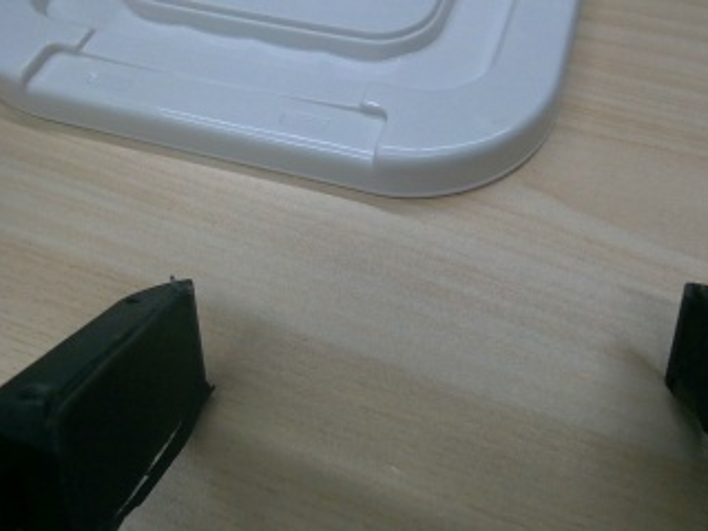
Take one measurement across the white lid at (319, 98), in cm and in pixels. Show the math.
True size ≈ 14.5 cm
Opposite edges: (3, 98), (556, 98)
Apparent size = 556 - 3 = 553 px
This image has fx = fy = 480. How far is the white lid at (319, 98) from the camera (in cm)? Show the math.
Distance = focal length · true size / apparent size = 480 · 14.5 / 553 = 12.6 cm
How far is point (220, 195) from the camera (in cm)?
11.8
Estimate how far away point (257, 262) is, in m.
0.110
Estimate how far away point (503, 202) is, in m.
0.117
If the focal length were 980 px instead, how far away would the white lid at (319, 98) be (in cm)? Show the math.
Distance = focal length · true size / apparent size = 980 · 14.5 / 553 = 25.7 cm
